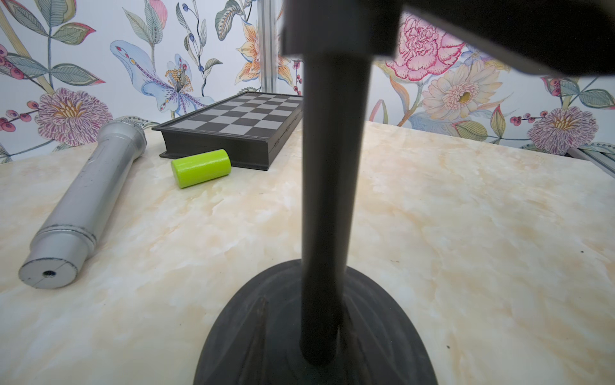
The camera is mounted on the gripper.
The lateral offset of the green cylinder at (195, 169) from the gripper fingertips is 11.7 cm to the left.
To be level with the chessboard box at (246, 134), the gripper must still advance 21.9 cm.
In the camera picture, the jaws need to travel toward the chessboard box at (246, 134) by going up.
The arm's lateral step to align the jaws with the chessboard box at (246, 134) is 7.5 cm to the left.
